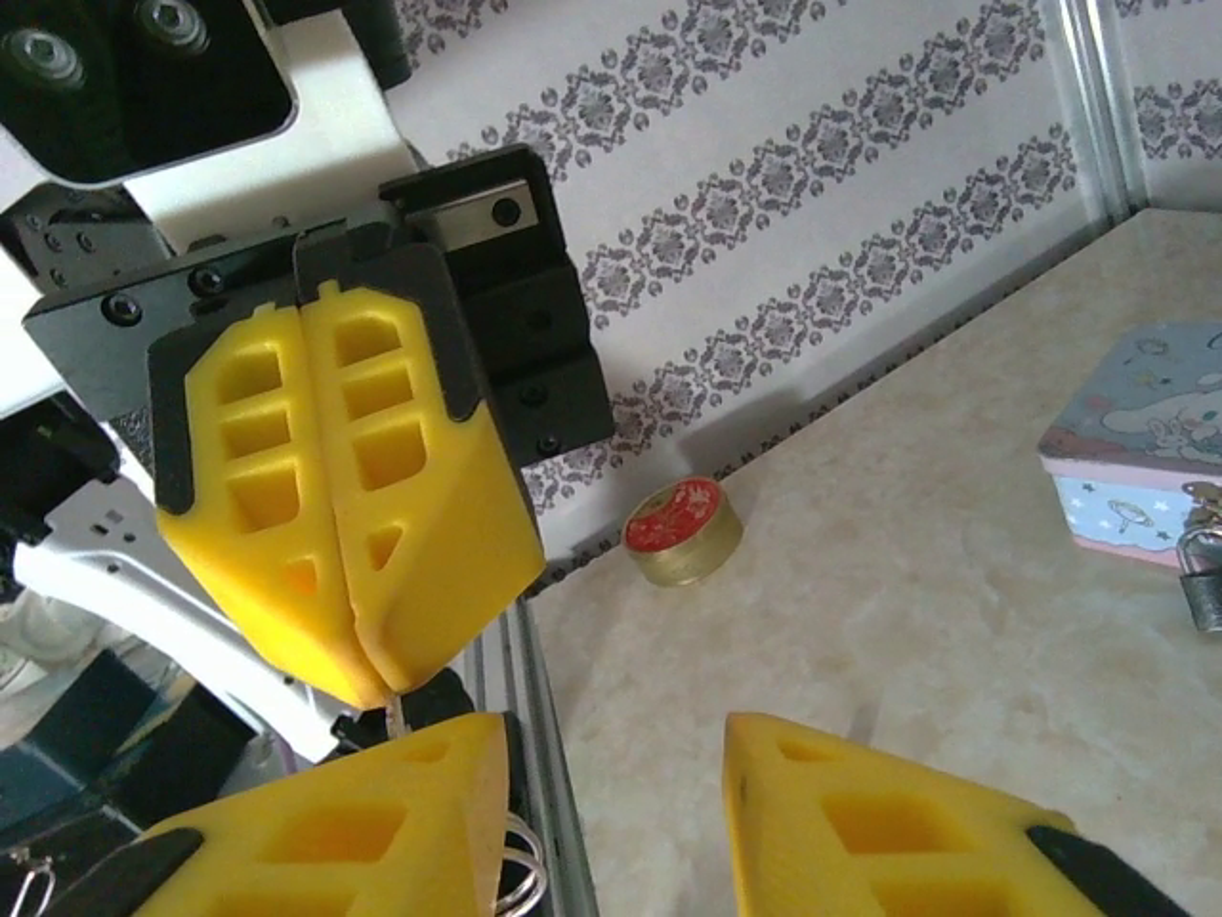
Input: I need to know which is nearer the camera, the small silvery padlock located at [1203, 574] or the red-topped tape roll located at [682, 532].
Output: The small silvery padlock.
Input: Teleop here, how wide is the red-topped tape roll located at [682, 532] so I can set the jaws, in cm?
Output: About 9.0 cm.
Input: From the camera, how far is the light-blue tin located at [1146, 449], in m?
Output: About 0.389 m.
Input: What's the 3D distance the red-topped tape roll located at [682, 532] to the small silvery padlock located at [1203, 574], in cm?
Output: About 34.2 cm.
